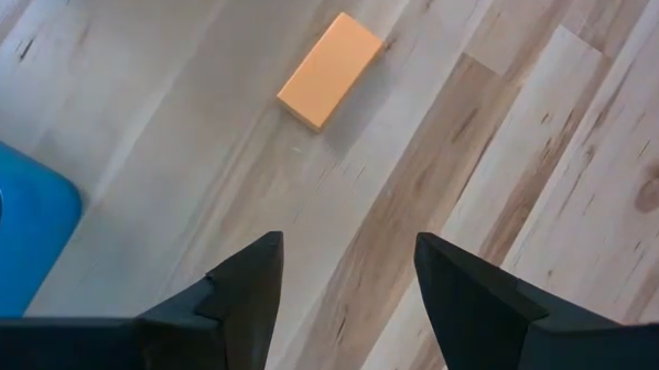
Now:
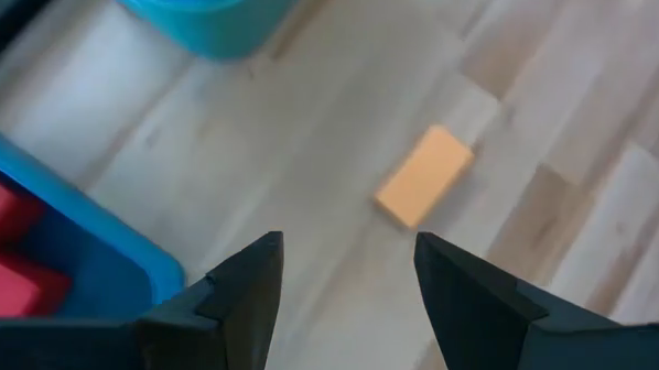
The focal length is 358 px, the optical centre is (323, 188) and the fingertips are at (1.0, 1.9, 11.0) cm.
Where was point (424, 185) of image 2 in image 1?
[330, 84]
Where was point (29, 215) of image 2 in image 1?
out of view
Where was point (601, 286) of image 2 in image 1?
[526, 177]
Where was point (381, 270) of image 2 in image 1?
[293, 180]
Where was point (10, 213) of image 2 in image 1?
out of view
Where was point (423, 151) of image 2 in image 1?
[325, 43]
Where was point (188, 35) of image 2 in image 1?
out of view
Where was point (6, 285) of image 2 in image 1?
out of view
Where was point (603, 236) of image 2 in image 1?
[529, 125]
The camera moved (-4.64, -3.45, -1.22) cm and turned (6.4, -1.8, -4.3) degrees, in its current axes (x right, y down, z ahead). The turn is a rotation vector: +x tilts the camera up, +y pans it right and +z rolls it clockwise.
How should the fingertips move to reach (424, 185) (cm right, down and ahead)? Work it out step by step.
In image 1: (330, 84)
Lens distortion: small
Without the rotation = (330, 84) rotated by (-6.4, 1.8, 4.3) degrees = (347, 127)
Shift in x = 347 − 424 = -77 px
Pixels from centre = 347 − 323 = 24 px
Depth = (focal length × move right − pixels from centre × move ahead) ÷ shift = (358 × (-4.64) − 24 × (-1.22)) ÷ (-77) = (-1661.12 − (-29.28)) ÷ (-77) = -1631.84 ÷ (-77) = 21.2 cm
Right of the camera = (x − centre x) × depth ÷ focal length = (424 − 323) × 21.2 ÷ 358 = 6.0 cm
Down from the camera = (y − centre y) × depth ÷ focal length = (185 − 188) × 21.2 ÷ 358 = -0.2 cm
Offset = (right, down, depth) − fingertips = (6.0, -0.2, 21.2) − (1.0, 1.9, 11.0) = (5.0, -2.1, 10.2) cm
Would the fingertips close on that exact spot? no
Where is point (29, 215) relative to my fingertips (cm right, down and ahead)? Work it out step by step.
In image 1: out of view, so can't triangulate
Depth ≈ 19.8 cm
Right of the camera ≈ -16.5 cm
Down from the camera ≈ 1.5 cm
Offset = (right, down, depth) − fingertips = (-16.5, 1.5, 19.8) − (1.0, 1.9, 11.0) = (-17.5, -0.4, 8.8) cm
Would the fingertips close on that exact spot? no
